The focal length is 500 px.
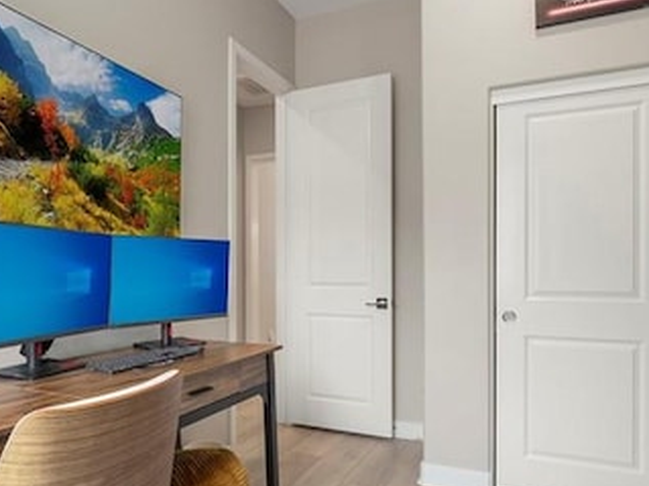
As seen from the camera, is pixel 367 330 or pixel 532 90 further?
pixel 367 330

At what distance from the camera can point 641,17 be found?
8.00 ft

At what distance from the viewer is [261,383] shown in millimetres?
2116

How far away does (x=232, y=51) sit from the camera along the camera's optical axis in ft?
10.1

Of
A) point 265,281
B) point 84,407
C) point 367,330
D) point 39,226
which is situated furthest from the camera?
point 265,281

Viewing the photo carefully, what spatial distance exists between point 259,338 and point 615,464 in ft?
11.8

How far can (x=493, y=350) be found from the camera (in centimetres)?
261

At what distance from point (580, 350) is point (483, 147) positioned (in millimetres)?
1110

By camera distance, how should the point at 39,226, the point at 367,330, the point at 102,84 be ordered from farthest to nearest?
the point at 367,330, the point at 102,84, the point at 39,226

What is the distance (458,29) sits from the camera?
2759 millimetres

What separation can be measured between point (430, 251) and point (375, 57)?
5.29 ft

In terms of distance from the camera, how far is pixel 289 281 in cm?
363

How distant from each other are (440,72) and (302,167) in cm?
122

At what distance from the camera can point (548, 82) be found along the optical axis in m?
2.59

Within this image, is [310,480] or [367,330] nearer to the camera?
[310,480]

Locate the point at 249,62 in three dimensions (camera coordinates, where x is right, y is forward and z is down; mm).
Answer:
(-487, 3253, -1127)

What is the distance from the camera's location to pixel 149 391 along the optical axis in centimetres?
107

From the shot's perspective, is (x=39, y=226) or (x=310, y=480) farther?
(x=310, y=480)

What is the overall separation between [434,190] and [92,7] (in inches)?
70.8

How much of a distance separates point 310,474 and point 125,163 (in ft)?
6.30

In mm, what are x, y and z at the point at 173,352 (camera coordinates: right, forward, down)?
(-595, 1909, 437)

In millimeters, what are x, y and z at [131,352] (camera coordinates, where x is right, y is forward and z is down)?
(-786, 1957, 450)

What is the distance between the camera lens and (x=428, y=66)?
280 centimetres
